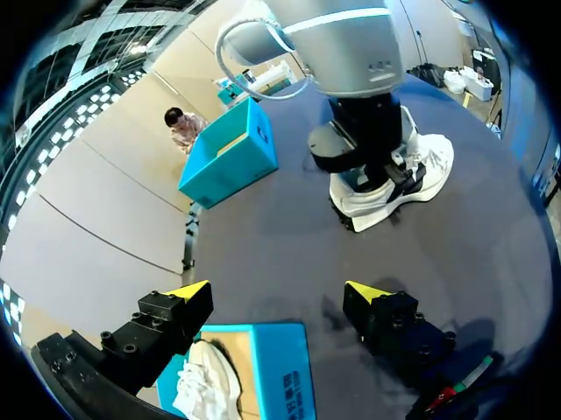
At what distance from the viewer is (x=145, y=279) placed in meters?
1.260

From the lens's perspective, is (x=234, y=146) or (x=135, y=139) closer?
(x=234, y=146)

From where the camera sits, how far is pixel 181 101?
83.30 inches

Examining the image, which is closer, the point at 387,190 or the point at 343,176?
the point at 387,190

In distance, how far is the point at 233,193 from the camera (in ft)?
1.928

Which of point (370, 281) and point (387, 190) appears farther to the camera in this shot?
point (370, 281)

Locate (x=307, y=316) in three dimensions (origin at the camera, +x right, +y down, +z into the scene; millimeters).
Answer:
(51, 181, 293)

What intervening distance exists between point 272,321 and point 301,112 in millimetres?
687

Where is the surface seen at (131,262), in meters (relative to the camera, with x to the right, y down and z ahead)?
(-1.278, 0.414, 1.203)

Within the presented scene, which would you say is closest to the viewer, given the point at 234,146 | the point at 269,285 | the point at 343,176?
the point at 343,176

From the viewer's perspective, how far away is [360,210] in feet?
0.917

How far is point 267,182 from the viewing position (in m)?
0.523

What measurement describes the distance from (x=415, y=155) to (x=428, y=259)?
16.9 centimetres

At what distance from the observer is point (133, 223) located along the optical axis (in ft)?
4.524

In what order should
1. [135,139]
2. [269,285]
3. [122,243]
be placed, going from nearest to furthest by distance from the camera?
[269,285]
[122,243]
[135,139]

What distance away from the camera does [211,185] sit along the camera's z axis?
1.785 feet

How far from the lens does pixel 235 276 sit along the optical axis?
1.390ft

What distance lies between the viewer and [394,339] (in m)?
0.046

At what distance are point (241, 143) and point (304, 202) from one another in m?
0.218

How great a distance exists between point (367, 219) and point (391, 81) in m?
0.239

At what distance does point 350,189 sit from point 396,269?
15.5 centimetres

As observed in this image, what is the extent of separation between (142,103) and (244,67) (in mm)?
1445

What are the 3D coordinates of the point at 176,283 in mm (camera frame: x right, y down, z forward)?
(-1025, 688, 1570)
